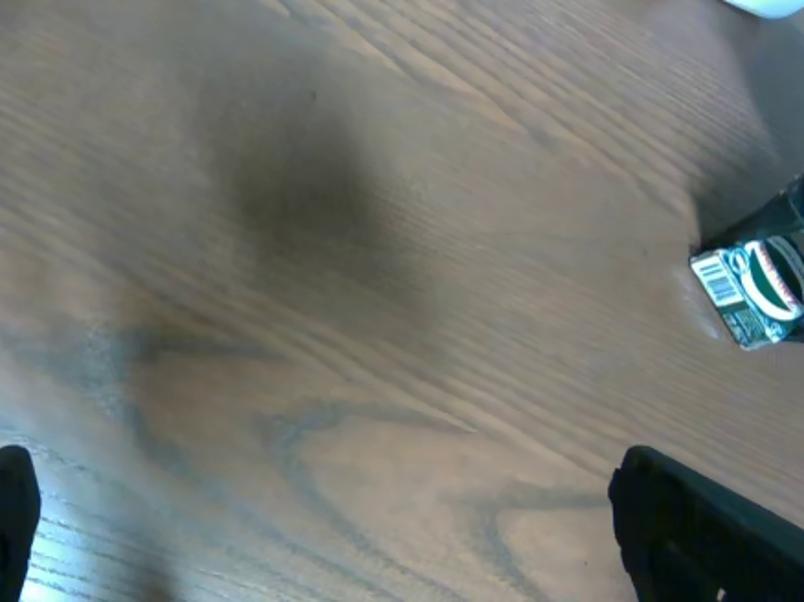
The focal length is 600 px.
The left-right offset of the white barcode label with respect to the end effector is 24 cm right.
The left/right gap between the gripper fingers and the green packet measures 25 cm right.
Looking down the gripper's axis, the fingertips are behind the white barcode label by 25 cm.
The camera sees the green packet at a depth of 34 cm.
